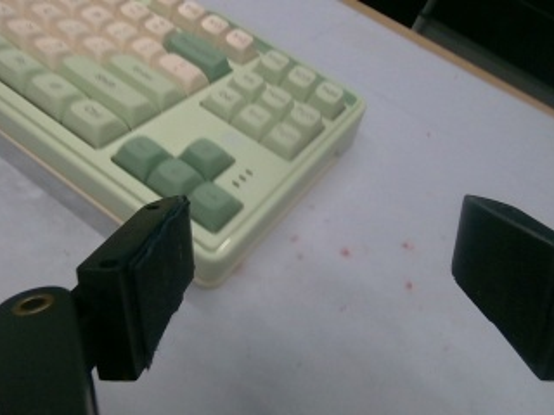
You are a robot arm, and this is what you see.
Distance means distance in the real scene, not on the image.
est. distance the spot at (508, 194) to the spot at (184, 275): 10.5 inches.
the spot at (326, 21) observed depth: 15.0 inches.
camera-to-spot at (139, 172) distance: 6.3 inches.
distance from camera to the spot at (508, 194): 10.7 inches.
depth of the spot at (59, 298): 2.6 inches.
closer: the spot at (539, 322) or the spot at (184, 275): The spot at (539, 322).
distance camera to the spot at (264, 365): 5.8 inches.
